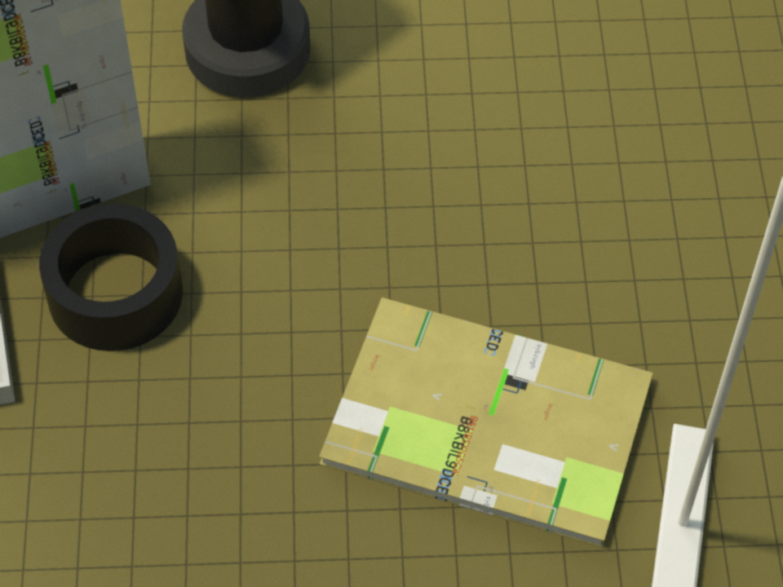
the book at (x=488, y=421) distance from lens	1.39 m
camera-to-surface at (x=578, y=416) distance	1.39 m
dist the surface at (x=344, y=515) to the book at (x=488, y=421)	0.13 m
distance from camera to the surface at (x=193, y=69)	1.57 m
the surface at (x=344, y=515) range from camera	1.36 m
